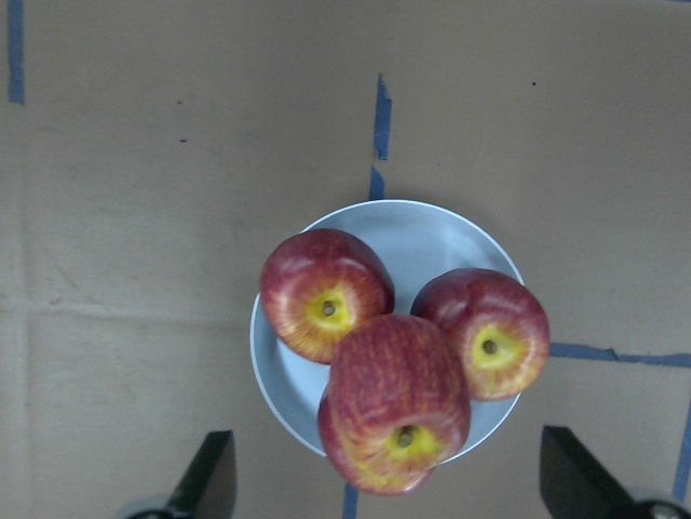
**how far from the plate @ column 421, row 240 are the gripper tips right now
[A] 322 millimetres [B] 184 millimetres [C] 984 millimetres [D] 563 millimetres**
B

